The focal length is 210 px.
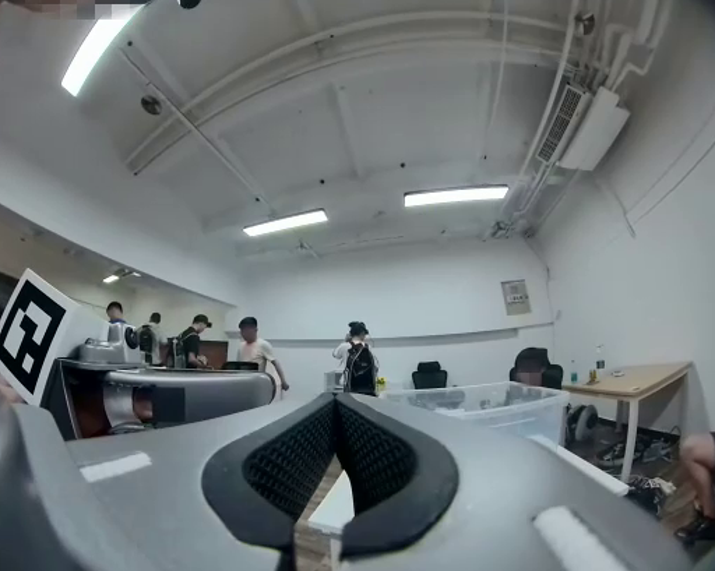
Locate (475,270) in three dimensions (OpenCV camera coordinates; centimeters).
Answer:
(189.8, -24.3, 318.9)

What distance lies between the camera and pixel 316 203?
289.8cm

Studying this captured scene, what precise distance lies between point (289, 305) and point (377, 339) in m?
1.677

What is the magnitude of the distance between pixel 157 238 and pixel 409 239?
3.876 metres

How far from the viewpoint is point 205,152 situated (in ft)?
6.174

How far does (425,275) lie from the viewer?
3345mm

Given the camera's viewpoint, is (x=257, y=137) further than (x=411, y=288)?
No

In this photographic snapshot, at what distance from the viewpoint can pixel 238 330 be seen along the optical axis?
141.80 inches

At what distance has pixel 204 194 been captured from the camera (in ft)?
8.174

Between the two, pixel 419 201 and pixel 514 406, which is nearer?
pixel 514 406

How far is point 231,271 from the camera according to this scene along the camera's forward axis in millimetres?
3603

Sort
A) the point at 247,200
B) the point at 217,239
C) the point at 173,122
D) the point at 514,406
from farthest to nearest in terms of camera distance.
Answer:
the point at 217,239, the point at 247,200, the point at 173,122, the point at 514,406

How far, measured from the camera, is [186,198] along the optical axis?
8.154 ft

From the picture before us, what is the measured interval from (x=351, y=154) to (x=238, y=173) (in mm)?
1281

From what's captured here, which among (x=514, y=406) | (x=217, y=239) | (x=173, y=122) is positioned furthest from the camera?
(x=217, y=239)

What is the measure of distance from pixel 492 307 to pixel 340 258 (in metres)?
2.627

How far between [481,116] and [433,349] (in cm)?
303.9

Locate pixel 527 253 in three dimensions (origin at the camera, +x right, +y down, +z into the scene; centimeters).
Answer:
(284.1, -52.5, 303.5)

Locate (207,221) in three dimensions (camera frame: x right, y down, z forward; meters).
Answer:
(-2.564, -1.118, 3.016)

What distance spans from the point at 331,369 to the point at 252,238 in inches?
108.34

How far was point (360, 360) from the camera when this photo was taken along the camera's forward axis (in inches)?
82.24

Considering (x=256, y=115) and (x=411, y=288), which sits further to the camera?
(x=411, y=288)

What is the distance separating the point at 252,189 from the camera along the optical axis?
2079mm
